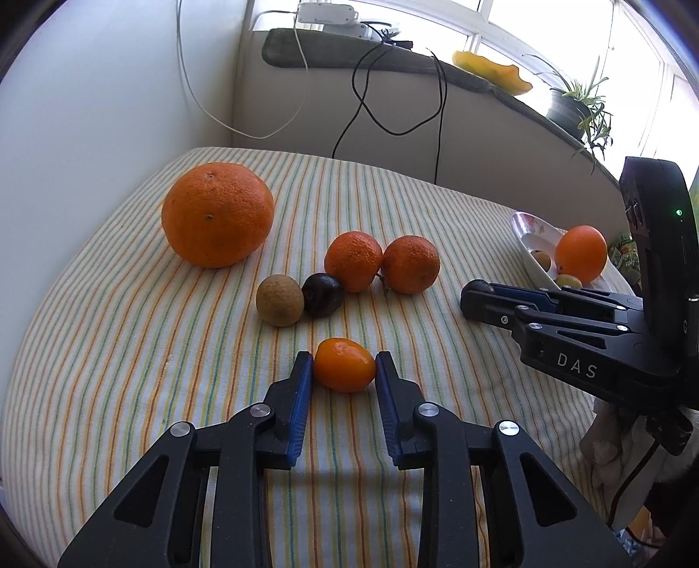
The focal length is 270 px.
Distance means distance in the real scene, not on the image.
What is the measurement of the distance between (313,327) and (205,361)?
0.06m

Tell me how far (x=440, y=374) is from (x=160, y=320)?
0.495 feet

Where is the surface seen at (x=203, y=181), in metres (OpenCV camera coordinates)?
(-0.078, -0.060, 0.126)

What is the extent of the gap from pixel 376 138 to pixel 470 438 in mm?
493

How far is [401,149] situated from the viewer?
452 mm

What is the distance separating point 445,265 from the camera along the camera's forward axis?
0.662 feet

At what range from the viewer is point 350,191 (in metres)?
0.25

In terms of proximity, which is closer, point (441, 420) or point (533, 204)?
point (441, 420)

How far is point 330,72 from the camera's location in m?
0.34

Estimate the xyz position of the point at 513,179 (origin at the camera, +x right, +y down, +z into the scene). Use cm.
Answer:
(37.8, -24.9, 47.7)

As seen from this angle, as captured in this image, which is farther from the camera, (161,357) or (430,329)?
(430,329)

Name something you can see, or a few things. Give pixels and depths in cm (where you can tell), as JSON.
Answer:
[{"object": "brown longan", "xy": [280, 299], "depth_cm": 12.4}, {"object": "potted plant", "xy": [572, 109]}, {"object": "small orange kumquat", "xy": [344, 365], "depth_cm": 10.7}, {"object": "yellow dish", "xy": [492, 72]}]

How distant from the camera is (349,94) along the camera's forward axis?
37.4cm

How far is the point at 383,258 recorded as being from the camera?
0.16m

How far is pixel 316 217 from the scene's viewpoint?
210 millimetres

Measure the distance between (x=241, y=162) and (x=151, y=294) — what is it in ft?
0.64

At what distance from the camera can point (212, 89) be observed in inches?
11.15

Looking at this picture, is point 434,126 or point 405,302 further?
point 434,126
